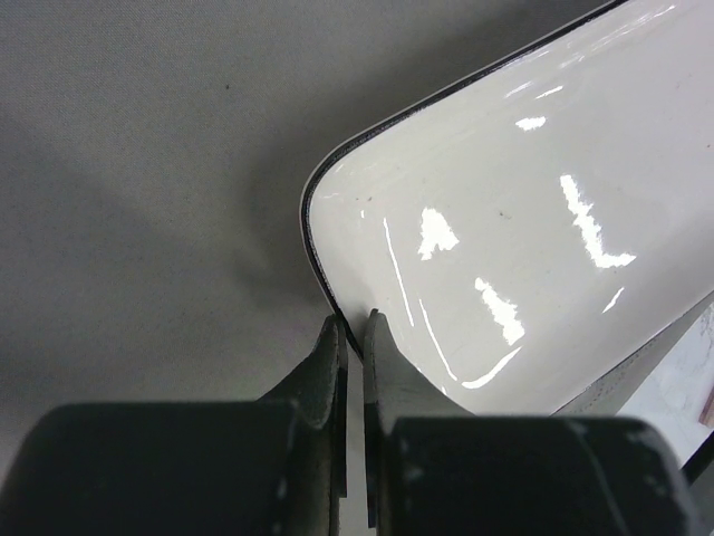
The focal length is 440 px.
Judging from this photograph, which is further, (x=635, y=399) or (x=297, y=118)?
(x=635, y=399)

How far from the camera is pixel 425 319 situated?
0.595 ft

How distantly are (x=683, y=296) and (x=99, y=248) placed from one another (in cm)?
29.8

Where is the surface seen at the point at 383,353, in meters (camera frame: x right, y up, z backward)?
(0.005, -0.020, -0.105)

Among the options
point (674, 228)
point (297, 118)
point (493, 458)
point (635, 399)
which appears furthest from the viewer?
point (635, 399)

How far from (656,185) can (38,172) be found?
248mm

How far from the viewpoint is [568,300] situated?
0.214 meters

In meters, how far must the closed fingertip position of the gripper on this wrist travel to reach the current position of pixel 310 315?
0.024

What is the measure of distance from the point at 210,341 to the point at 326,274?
0.047m

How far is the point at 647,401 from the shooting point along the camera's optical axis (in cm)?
30.7

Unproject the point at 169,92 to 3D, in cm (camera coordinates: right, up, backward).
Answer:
(-5.4, 4.9, -12.1)

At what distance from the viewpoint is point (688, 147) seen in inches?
8.26

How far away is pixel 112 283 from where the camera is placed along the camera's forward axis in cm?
13.2

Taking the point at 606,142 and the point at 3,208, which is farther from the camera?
the point at 606,142

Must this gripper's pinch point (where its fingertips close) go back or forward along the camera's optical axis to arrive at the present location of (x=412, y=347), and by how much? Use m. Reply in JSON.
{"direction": "forward", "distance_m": 0.032}

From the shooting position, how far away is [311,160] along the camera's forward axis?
14.4cm

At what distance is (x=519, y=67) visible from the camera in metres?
0.158

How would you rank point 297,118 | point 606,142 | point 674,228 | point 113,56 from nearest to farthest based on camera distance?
1. point 113,56
2. point 297,118
3. point 606,142
4. point 674,228

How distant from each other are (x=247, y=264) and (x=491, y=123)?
0.336 ft

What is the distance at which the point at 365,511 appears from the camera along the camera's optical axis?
0.237 feet

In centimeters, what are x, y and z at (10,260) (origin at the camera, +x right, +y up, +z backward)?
(-9.7, 0.2, -11.9)

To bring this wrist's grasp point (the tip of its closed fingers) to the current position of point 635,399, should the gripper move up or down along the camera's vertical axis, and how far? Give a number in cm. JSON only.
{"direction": "down", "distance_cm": 7.1}

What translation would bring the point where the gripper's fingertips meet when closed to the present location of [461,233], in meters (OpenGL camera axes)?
(0.040, 0.033, -0.024)

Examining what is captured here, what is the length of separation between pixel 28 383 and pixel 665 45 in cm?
26.9

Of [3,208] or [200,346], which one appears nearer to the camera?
[3,208]

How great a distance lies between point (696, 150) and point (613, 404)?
153 mm

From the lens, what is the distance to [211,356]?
6.05 inches
